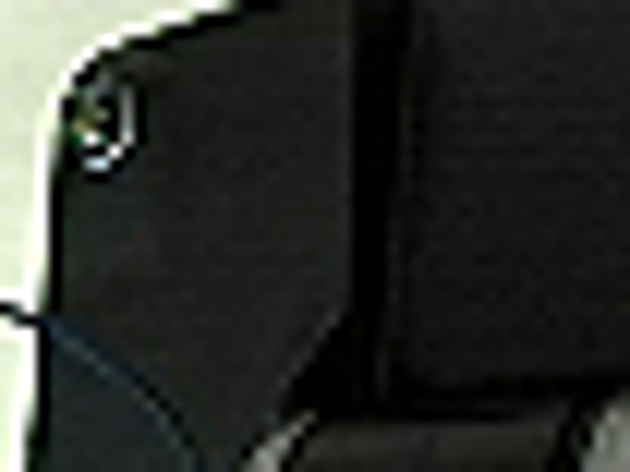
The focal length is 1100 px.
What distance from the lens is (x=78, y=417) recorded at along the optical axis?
65.8 centimetres

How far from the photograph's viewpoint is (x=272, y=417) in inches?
21.80

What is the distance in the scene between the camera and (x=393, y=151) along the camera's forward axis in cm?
58.2

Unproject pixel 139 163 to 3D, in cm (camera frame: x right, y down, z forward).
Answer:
(-9.6, -4.1, 66.2)

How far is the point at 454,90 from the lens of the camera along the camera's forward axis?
0.586 meters

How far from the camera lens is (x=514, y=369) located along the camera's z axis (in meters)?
0.509

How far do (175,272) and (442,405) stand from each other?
22.6 centimetres

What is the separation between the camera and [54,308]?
26.92 inches

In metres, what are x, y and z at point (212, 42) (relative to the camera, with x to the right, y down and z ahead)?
(-0.054, -0.109, 0.644)

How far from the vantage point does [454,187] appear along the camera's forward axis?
56.8cm

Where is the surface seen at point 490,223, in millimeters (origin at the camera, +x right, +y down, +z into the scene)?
(89, -6, 547)

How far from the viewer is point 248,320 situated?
0.585 metres

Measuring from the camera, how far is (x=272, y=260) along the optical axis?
58.3 cm
